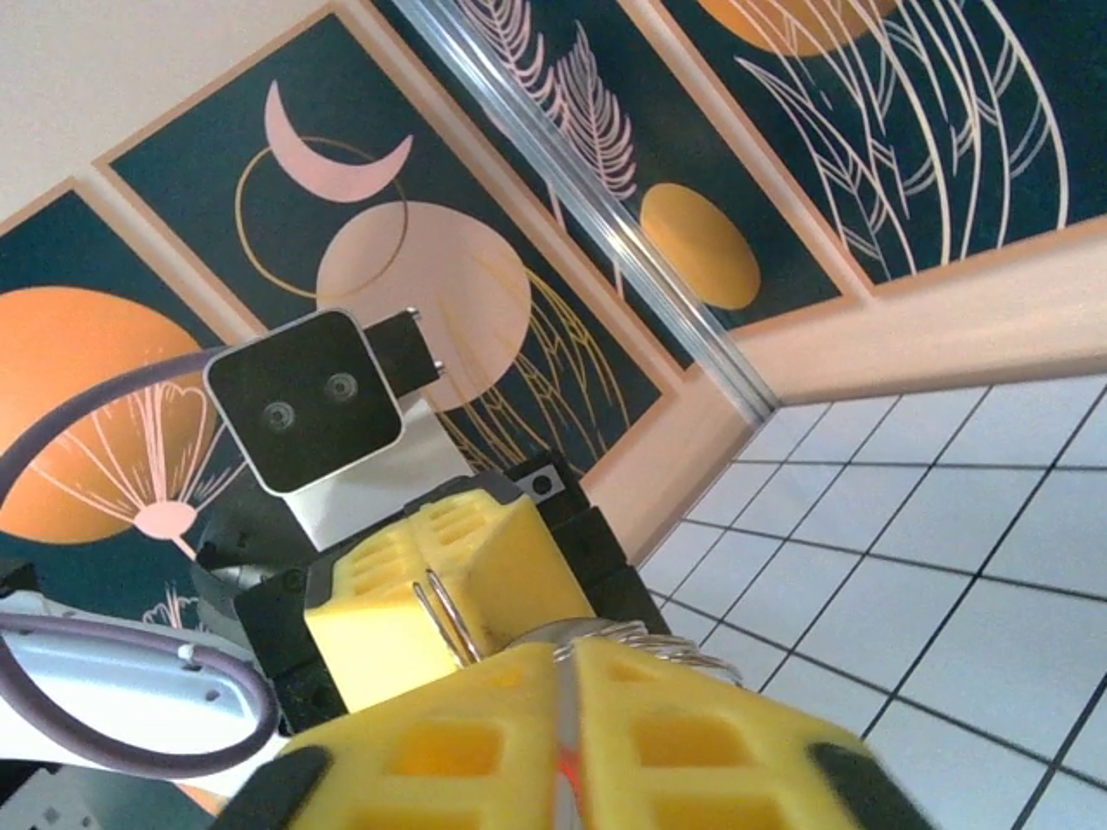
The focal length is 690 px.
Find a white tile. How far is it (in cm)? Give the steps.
Pixel: (877, 623)
Edges: (844, 670), (916, 568)
Apparent span = sqrt((916 - 844)^2 + (670 - 568)^2) = 125 px
Actual span: about 9.2 cm
Distance = focal length * actual span / apparent span = 690 * 9.2 / 125 = 50.8 cm
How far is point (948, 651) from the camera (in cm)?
41.8
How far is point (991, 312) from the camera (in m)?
0.57
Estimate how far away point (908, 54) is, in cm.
47.1
